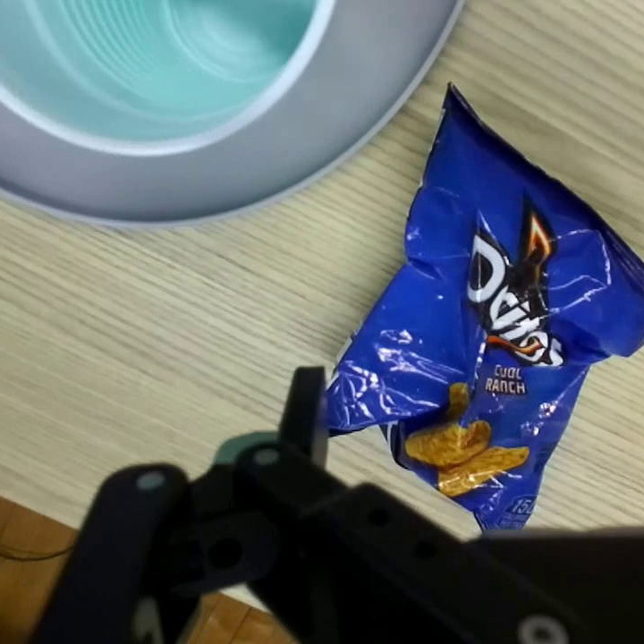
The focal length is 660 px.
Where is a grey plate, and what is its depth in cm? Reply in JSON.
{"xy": [93, 186], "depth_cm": 26.4}
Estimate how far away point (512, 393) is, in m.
0.240
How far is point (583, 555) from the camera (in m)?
0.092
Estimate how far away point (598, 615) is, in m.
0.082
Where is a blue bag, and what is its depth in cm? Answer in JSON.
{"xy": [522, 296], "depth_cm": 22.2}
